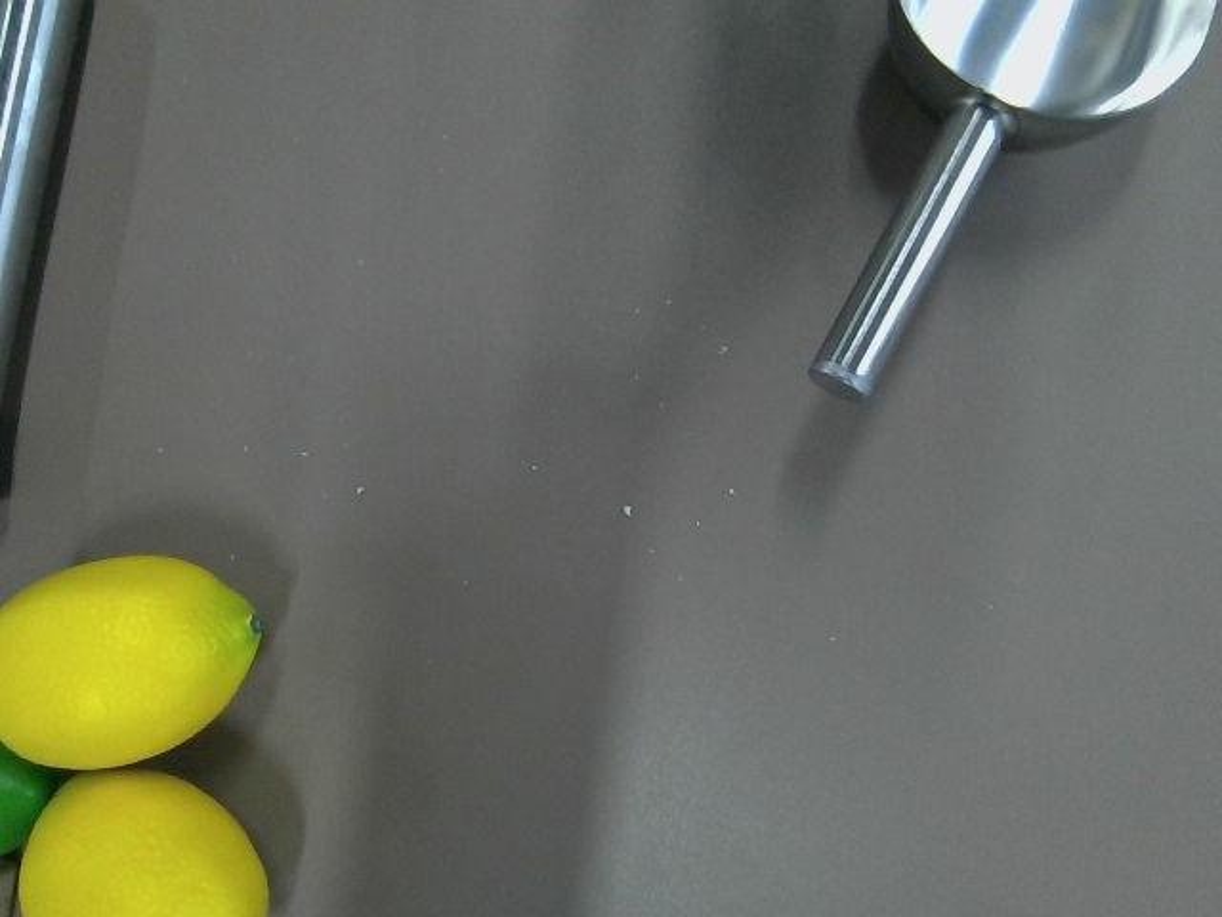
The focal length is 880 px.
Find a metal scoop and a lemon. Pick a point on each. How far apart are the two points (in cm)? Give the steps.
Metal scoop: pixel (1016, 71), depth ≈ 27.2 cm
Lemon: pixel (125, 650), depth ≈ 27.2 cm
Gap in the image plane ≈ 32.8 cm
Depth gap = 27.2 - 27.2 = 0.0 cm
Straight-line distance = √(gap in the image plane² + depth gap²) = √(32.8² + 0.0²) = 32.8 cm
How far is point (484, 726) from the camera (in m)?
0.316
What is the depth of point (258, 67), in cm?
32.7
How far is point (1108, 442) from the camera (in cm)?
30.0
